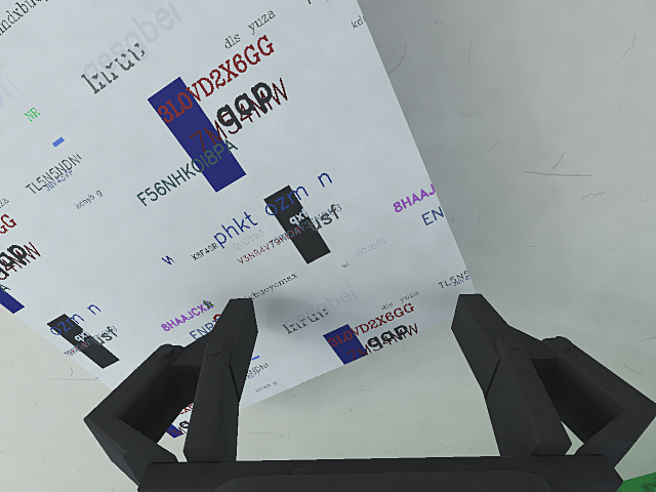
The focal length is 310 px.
Of the surface at (x=414, y=305) and the surface at (x=131, y=130), which lies nearer to the camera?
The surface at (x=131, y=130)
What is the depth value of the surface at (x=489, y=78), in centimeters?
12.2 cm
In this picture, how far from the camera is the surface at (x=104, y=31), in centimeters?
8.5 cm
If you stretched a string from the book at (x=213, y=186) straight to the surface at (x=104, y=31), how long would it be, in centimeters?
4.9 cm
